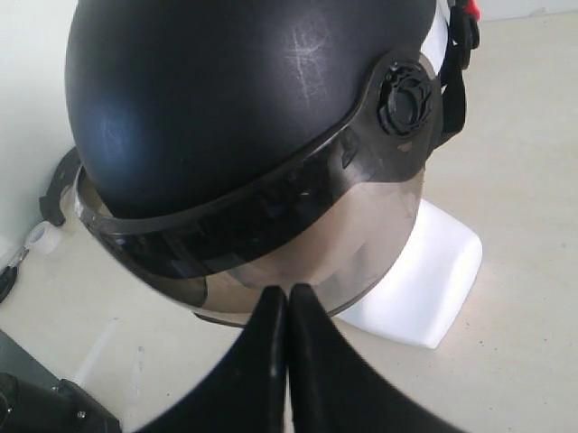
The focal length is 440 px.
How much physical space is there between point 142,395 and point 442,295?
0.385 m

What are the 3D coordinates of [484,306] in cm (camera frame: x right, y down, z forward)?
(18.8, 10.2, 42.8)

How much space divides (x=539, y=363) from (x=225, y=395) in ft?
1.303

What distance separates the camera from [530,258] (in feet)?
1.426

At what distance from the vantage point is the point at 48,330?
0.716 m

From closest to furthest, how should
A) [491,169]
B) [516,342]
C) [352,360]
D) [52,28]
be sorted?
[352,360] < [516,342] < [491,169] < [52,28]

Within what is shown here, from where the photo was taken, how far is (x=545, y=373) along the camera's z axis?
0.373 meters

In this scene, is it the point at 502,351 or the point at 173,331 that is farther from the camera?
the point at 173,331

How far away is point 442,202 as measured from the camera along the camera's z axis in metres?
0.518

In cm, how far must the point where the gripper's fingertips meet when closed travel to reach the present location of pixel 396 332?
31.4

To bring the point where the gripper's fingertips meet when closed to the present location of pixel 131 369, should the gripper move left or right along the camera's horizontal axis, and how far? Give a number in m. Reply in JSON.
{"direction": "left", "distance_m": 0.204}

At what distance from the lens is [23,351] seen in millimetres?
717

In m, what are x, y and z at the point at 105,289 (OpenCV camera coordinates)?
(-0.290, 0.143, 0.711)

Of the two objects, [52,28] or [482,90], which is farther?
[52,28]

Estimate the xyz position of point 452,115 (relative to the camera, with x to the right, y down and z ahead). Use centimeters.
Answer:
(8.8, -4.5, 23.9)

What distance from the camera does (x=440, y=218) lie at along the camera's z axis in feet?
1.383

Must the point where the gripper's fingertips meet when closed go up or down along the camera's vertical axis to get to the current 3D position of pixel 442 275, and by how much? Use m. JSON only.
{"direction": "down", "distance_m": 0.036}

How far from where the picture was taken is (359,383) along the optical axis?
7.3 centimetres

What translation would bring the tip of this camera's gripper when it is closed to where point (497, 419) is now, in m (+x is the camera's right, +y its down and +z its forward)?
(0.173, 0.150, 0.250)

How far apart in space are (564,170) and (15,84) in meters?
0.902

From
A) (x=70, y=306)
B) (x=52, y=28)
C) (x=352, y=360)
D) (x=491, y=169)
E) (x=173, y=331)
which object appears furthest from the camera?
(x=52, y=28)

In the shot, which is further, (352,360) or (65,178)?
(65,178)

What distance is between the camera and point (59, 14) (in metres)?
0.881

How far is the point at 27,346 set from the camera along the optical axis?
28.25 inches

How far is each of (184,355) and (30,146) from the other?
1.906 ft

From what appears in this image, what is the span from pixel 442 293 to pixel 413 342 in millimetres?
51

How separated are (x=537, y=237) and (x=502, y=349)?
0.119m
